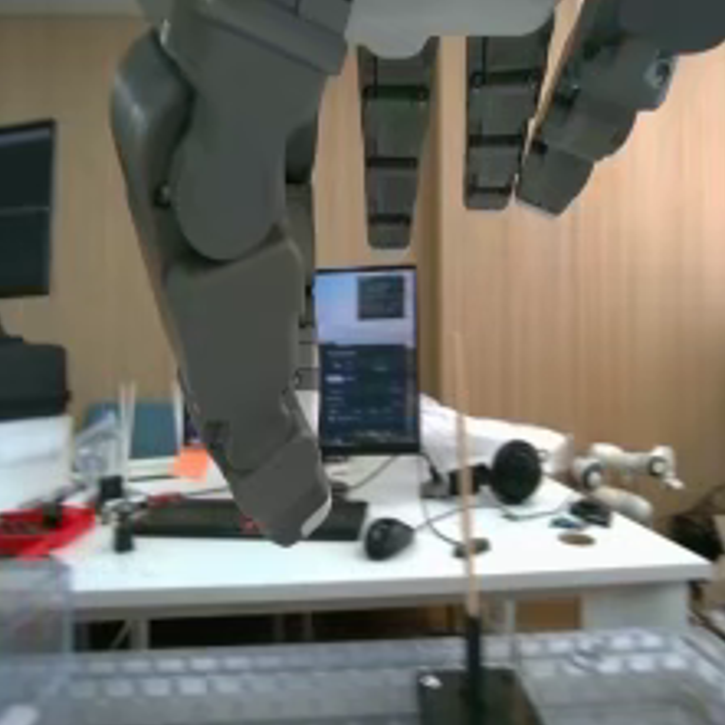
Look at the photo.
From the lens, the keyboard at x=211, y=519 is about 34.1 inches away.
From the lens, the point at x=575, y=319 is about 100.5 inches away.
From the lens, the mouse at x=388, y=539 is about 27.9 inches away.
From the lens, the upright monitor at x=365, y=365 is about 39.9 inches away.
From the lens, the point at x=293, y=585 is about 25.3 inches away.
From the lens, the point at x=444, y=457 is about 40.4 inches away.
